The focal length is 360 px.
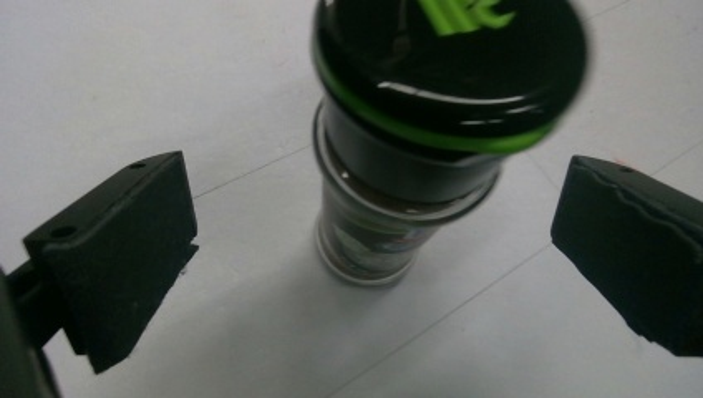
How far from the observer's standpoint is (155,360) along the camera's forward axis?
0.13 m

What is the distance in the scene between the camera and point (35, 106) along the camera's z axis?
0.16m

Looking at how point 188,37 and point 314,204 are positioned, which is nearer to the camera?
point 314,204

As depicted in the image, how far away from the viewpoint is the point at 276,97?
0.577ft

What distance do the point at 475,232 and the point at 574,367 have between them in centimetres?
6.2

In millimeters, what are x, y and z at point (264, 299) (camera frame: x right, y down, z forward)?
(-34, 38, 138)

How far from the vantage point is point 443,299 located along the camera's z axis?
5.65 inches

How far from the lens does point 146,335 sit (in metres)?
0.13

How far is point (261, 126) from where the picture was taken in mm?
169

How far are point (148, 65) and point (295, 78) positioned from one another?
73 millimetres

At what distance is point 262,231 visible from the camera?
0.488ft

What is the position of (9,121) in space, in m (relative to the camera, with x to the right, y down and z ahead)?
(-0.152, -0.034, 0.158)

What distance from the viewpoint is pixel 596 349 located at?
14.1 cm

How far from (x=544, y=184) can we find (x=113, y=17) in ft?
0.77

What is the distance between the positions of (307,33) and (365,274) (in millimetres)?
136

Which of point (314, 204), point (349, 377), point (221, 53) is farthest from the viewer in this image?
point (221, 53)

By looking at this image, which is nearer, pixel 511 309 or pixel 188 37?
pixel 511 309
